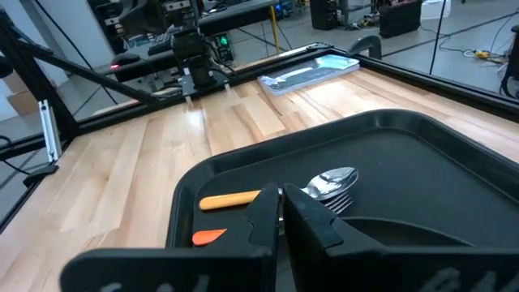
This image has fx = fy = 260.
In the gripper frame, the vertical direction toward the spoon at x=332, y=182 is down.
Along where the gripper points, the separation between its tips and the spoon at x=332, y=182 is 152 mm.
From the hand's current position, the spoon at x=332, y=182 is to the right.
